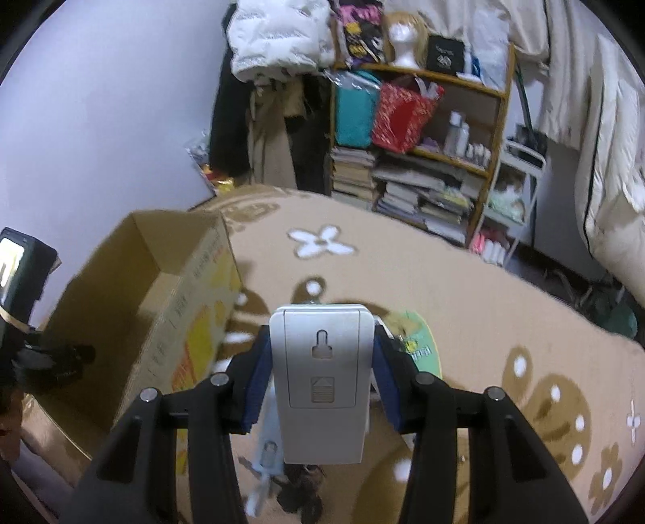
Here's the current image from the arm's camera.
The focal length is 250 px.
1. How far from the camera would you say the tan patterned carpet located at (504, 290) is in inches?
roughly 13 inches
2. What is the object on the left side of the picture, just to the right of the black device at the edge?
It is an open, empty-looking cardboard box.
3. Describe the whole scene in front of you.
You are facing a surface covered with tan, flower-patterned fabric, with a white plastic device held between your dark gripper fingers and an open cardboard box to the left. Behind it stands a wooden shelf holding stacks of books and papers, bags, bottles and a white mannequin head with a blond wig. Coats and other clothing hang on both sides of the shelf against a pale wall.
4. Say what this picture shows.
A gripper holds a white plastic device above a tan floral-patterned cover in a cluttered room with a cardboard box, a wooden shelf and hanging clothes.
